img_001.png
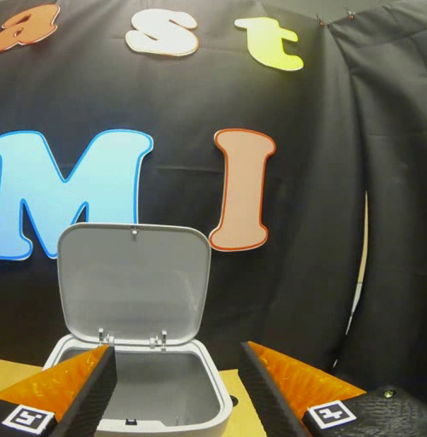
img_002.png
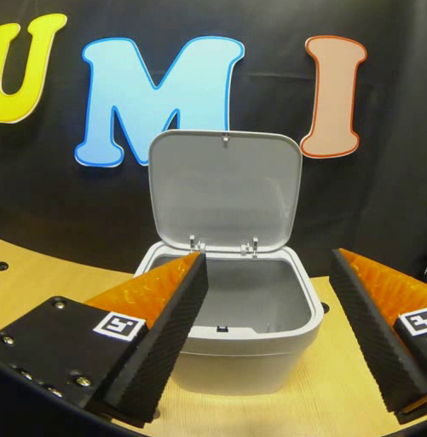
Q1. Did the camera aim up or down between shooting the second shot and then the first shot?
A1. up

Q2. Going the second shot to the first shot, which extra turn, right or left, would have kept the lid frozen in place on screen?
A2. left

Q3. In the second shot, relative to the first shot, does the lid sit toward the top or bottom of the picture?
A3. top

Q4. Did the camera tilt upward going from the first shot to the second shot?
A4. no

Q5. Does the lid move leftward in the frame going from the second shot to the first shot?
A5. yes

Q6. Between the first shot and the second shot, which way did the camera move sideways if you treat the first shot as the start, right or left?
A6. left

